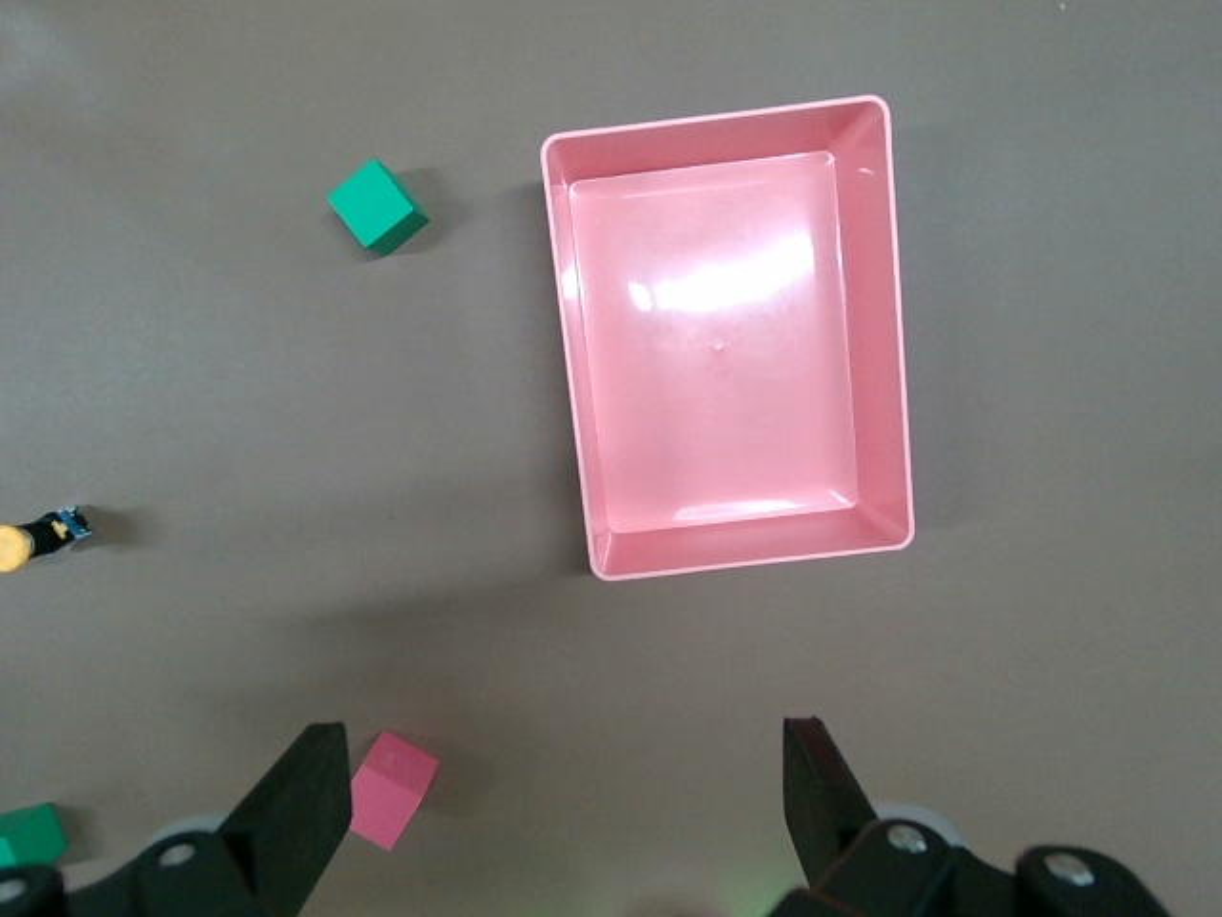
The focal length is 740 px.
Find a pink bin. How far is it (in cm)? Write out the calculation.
Location: (873, 325)
Opposite edges: (712, 117), (765, 563)
Apparent size = sqrt((765 - 712)^2 + (563 - 117)^2) = 449 px
Actual size: about 32.6 cm
Distance = focal length * actual size / apparent size = 740 * 32.6 / 449 = 53.7 cm
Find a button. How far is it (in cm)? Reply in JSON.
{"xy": [39, 537], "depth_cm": 59.9}
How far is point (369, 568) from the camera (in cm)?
66.2
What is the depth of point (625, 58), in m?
0.588
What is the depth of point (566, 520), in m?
0.651
